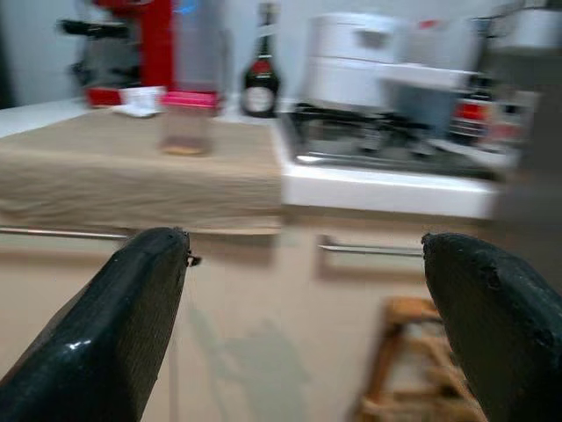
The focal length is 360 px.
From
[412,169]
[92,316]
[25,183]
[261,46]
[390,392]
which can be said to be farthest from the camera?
[261,46]

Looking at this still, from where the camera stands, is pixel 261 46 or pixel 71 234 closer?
pixel 71 234

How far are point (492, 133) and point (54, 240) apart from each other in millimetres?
818

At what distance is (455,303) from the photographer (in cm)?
8.5

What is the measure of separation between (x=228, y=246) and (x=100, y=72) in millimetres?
677

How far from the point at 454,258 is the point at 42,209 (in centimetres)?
43.7

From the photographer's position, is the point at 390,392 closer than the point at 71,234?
No

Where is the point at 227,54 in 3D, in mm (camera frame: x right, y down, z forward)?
(-130, -372, 869)

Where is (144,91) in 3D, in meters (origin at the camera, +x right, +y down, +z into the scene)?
(-0.266, -0.225, 0.693)

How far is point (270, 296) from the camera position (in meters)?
0.478

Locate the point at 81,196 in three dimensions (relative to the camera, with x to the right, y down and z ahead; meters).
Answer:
(-0.220, -0.012, 0.392)

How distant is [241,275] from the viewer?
46.3cm

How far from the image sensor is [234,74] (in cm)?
88.8

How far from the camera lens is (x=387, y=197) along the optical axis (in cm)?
41.3

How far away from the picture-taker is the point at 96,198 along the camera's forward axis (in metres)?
0.393

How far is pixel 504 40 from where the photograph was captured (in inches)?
32.55

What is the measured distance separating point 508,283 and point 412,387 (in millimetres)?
541

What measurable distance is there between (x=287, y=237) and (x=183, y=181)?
143mm

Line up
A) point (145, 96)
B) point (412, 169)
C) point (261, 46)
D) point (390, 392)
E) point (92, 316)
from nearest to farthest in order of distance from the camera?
point (92, 316) < point (412, 169) < point (390, 392) < point (145, 96) < point (261, 46)

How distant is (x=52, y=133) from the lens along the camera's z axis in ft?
1.561

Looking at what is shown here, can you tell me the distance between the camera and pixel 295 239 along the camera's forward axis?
445 mm

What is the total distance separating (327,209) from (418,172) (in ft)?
0.457
